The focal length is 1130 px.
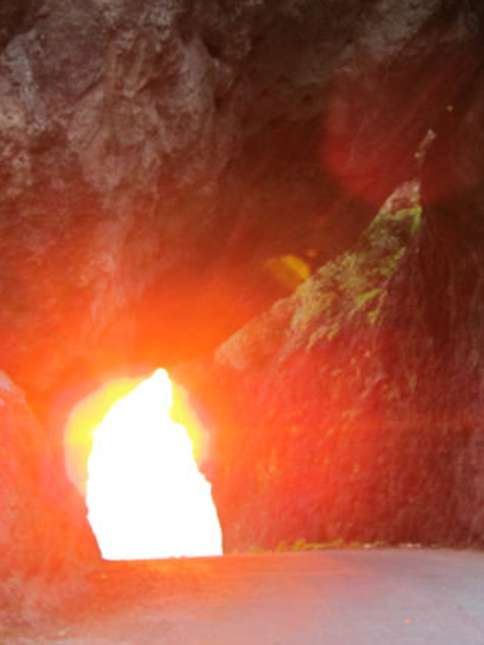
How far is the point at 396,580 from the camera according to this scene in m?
13.0

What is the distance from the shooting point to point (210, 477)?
130 ft

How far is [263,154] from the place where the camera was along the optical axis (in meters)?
17.2

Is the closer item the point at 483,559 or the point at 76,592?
the point at 76,592

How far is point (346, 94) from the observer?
16381 mm

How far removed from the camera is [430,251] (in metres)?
23.7

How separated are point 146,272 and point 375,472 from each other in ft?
36.5

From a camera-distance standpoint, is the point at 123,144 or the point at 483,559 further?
the point at 483,559

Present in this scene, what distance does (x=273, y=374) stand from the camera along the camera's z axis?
111ft

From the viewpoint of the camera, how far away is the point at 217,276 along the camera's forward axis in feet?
62.5

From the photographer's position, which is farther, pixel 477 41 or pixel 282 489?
pixel 282 489

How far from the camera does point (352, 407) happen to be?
2712 cm

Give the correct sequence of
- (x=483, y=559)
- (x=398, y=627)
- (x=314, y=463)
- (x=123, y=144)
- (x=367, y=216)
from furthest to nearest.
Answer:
(x=314, y=463) > (x=367, y=216) > (x=483, y=559) > (x=123, y=144) > (x=398, y=627)

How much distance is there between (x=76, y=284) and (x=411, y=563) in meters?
6.27

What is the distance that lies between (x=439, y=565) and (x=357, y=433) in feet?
36.1

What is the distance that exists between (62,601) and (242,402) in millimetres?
25840

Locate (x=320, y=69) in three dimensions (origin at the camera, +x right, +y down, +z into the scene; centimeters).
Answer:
(111, -358, 1594)

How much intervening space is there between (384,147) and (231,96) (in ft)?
12.3

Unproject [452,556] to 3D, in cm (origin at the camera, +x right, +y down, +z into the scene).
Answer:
(334, 370, 1786)

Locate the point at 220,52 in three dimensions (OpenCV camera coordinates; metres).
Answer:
(-0.28, -3.57, 14.88)

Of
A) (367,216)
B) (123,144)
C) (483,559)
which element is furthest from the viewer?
(367,216)

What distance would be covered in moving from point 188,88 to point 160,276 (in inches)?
135

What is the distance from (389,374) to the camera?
2543cm
